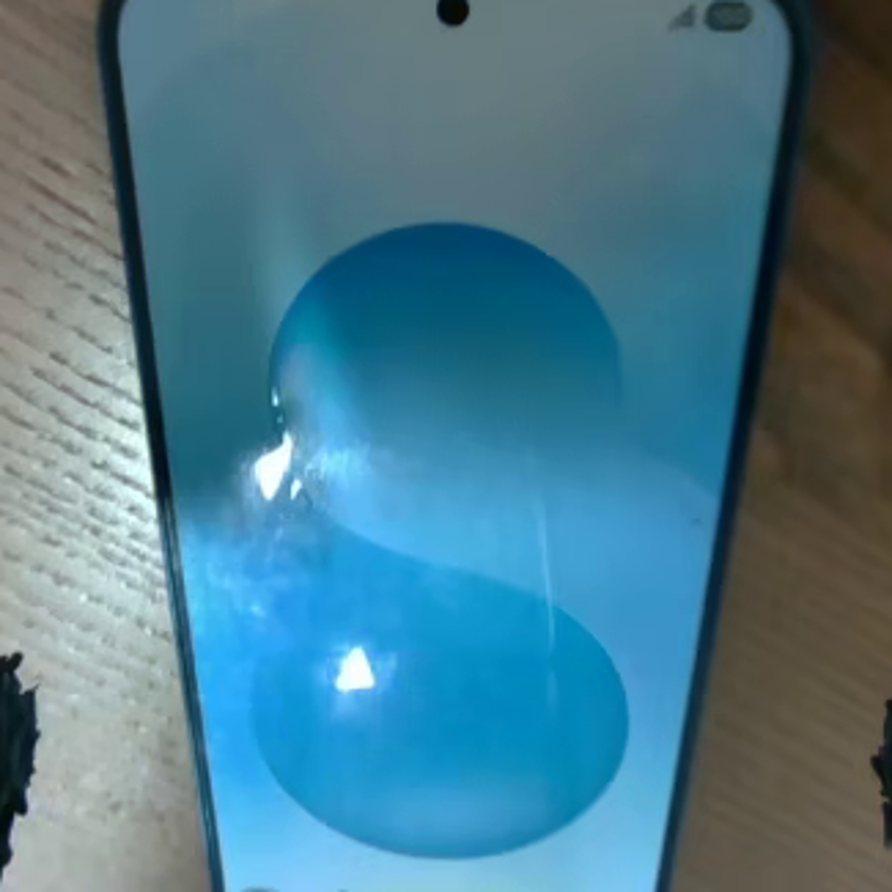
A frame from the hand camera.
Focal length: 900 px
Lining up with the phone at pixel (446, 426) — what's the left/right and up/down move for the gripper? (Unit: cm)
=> left: 0.1 cm, up: 2.0 cm
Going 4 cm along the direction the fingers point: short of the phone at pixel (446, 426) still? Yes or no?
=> no
